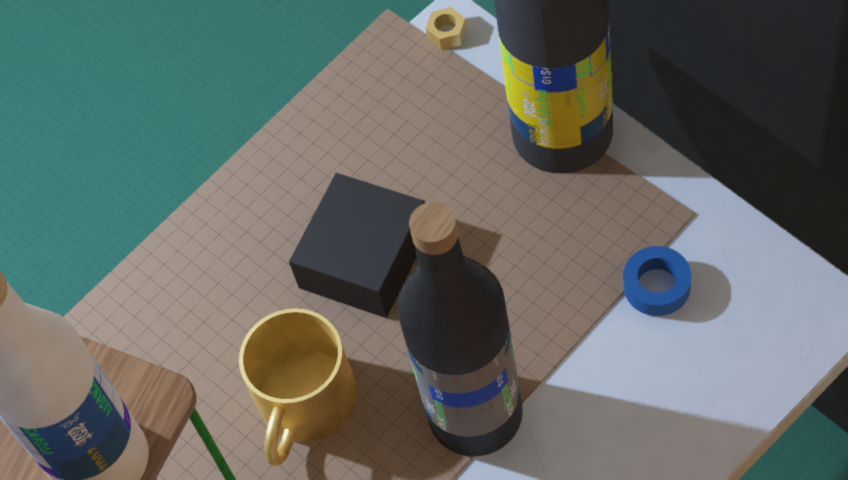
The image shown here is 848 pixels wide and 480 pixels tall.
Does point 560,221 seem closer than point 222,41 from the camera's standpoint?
Yes

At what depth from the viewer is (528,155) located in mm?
1450

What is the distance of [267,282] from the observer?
1435mm

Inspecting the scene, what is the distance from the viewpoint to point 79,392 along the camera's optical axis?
0.909 metres

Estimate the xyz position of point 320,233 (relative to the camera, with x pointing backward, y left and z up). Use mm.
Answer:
(-1396, 85, 5)

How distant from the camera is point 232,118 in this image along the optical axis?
231.1 centimetres

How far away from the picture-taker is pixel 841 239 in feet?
5.472

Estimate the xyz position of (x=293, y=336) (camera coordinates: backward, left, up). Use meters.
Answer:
(-1.366, 0.105, -0.078)

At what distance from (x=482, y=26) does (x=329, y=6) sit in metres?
0.873

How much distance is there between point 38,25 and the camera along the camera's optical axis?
2432mm

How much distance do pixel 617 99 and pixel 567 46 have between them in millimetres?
543

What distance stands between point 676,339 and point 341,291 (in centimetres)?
27.5

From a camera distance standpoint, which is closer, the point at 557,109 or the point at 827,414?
the point at 557,109

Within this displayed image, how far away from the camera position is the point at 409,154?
4.861 ft

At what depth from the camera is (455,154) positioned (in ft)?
4.843

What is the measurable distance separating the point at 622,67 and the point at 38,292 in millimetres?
870

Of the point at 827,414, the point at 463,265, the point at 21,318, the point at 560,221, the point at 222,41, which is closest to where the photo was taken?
the point at 21,318

